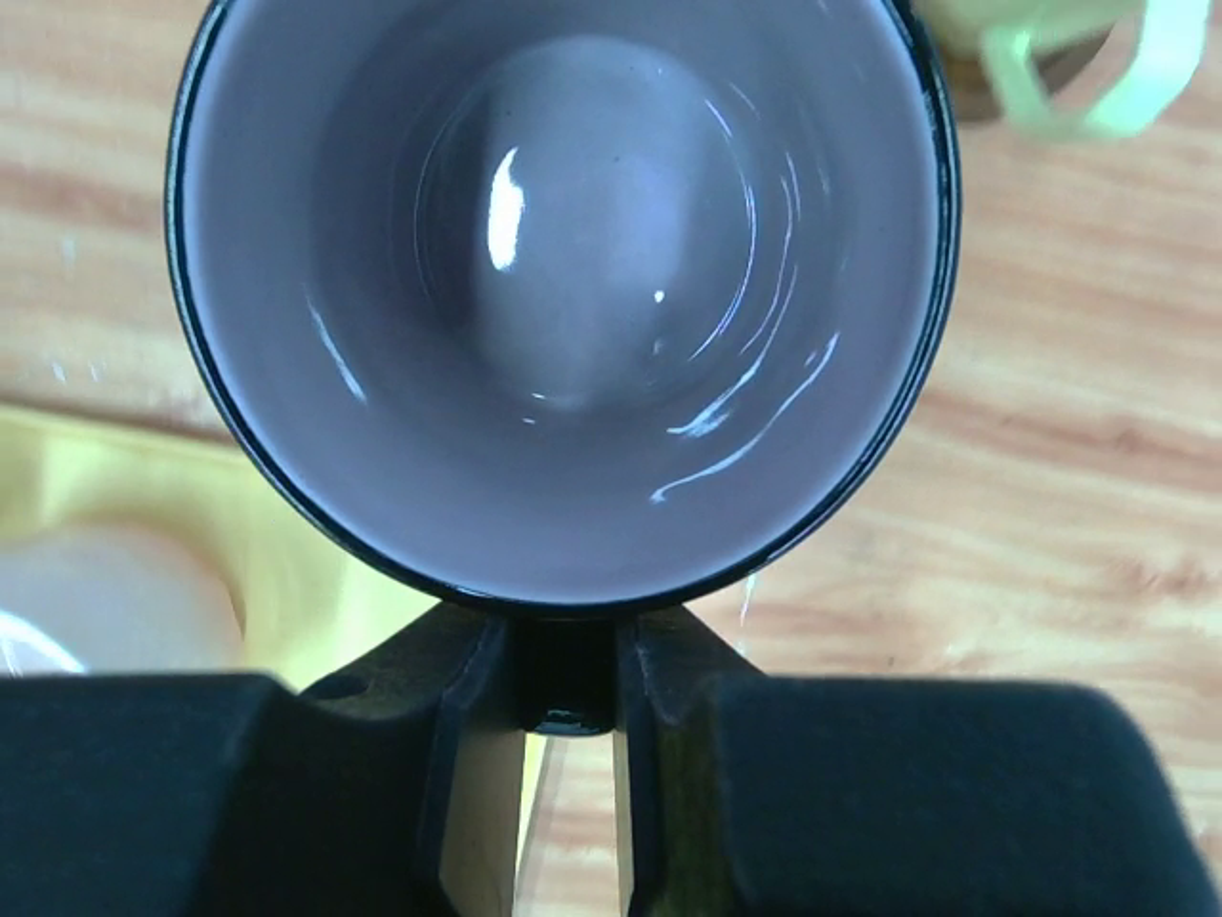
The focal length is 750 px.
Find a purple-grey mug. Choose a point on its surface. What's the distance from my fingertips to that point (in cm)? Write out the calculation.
Where the fingertips would meet: at (573, 551), depth ≈ 14.9 cm
Purple-grey mug: at (562, 295), depth ≈ 13.0 cm
Ahead = object depth − fingertip depth = 13.0 − 14.9 = -1.9 cm
Right of the fingertips ≈ -0.1 cm
Down from the fingertips ≈ -4.7 cm
Straight-line distance = √(ahead² + right² + down²) = √((-1.9)² + (-0.1)² + (-4.7)²) = 5.1 cm
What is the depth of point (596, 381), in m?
0.13
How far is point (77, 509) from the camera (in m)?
0.25
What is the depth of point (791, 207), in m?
0.11
